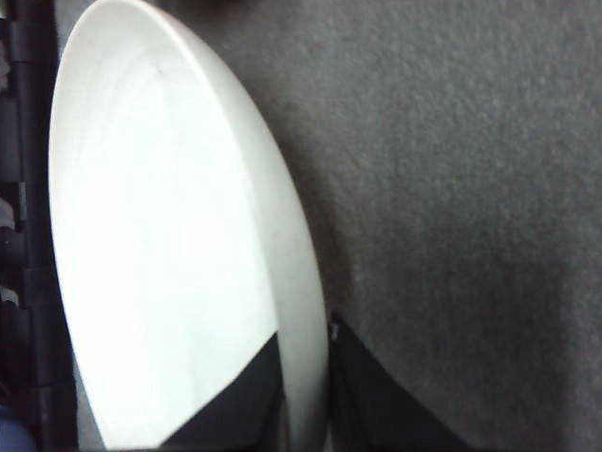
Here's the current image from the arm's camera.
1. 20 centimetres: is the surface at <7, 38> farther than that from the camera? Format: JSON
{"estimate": true}
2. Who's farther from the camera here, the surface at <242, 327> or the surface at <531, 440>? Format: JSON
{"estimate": "surface at <242, 327>"}
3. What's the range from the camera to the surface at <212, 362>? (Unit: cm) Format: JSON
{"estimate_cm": 18.0}
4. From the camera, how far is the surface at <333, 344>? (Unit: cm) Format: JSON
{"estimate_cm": 10.5}
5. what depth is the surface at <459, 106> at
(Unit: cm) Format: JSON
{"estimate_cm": 12.1}
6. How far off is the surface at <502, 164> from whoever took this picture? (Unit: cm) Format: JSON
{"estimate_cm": 11.5}
